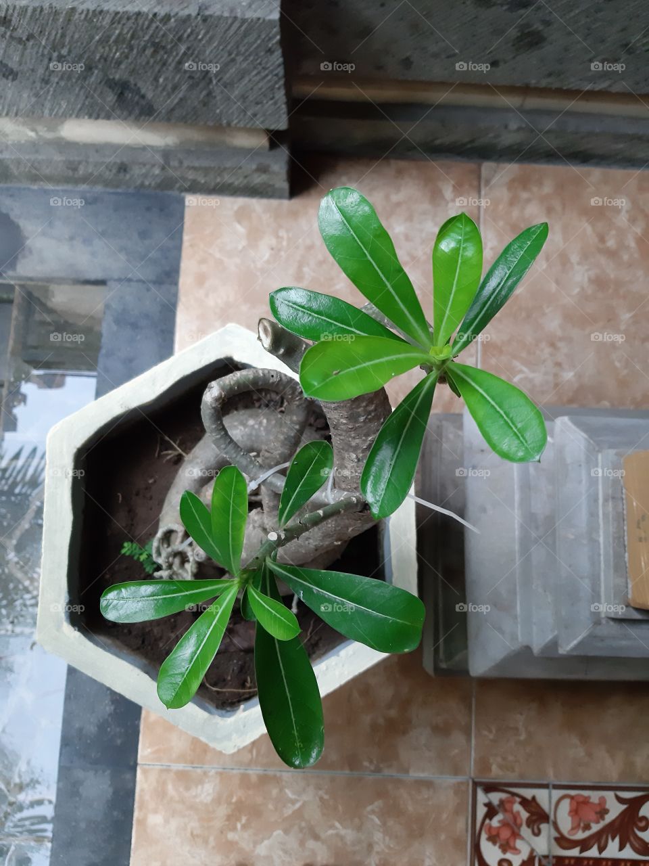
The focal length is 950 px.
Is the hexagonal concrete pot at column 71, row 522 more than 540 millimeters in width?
Nope
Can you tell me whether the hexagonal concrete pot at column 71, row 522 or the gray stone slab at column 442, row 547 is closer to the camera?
The hexagonal concrete pot
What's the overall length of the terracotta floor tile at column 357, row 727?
396 millimeters
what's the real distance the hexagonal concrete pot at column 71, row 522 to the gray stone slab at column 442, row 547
420 millimeters
